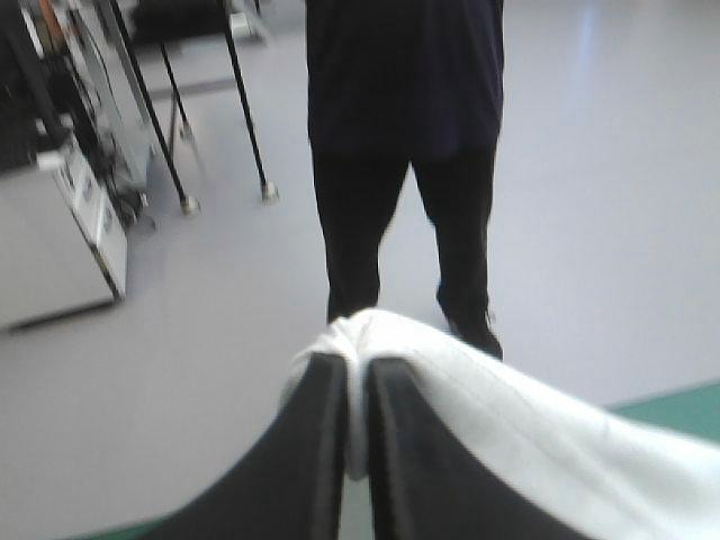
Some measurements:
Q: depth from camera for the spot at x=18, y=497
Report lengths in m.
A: Maybe 1.42 metres.
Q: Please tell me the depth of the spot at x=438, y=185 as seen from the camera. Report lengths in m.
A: I'd say 1.14 metres.
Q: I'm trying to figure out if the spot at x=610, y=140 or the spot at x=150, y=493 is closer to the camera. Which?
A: It looks like the spot at x=150, y=493 is nearer.
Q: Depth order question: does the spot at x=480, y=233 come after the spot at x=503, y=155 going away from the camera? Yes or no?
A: No
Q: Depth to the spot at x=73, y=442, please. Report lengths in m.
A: Looks like 1.54 metres.
